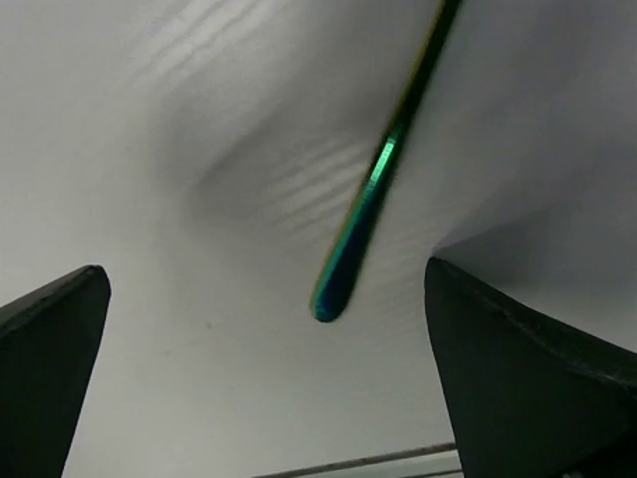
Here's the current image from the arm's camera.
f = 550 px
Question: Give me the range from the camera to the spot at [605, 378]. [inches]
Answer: 2.9 in

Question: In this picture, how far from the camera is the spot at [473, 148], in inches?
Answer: 5.0 in

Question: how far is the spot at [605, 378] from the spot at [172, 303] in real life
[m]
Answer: 0.147 m

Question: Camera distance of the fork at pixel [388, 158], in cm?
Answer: 13.4 cm

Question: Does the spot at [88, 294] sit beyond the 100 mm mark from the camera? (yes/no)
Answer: yes

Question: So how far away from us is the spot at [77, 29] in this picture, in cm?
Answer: 13.8 cm

